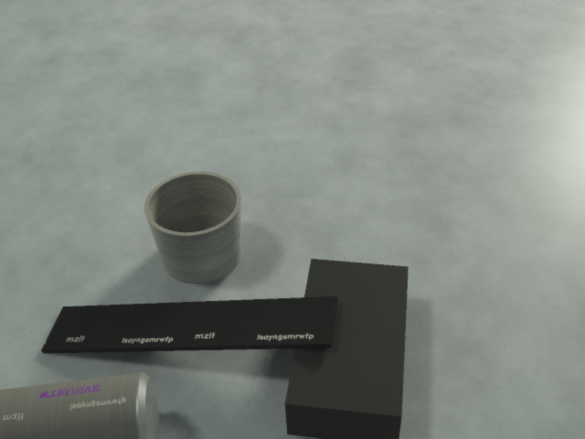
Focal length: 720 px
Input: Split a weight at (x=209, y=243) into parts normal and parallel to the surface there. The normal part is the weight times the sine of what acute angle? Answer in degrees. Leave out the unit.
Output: 4
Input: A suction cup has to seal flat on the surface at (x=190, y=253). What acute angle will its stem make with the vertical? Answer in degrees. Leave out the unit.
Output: 86
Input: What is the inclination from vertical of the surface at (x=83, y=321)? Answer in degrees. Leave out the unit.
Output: 79
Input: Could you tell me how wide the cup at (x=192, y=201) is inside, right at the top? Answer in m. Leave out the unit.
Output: 0.073
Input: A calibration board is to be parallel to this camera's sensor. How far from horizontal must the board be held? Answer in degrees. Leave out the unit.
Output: 47
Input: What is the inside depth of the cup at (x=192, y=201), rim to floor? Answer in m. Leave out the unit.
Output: 0.058
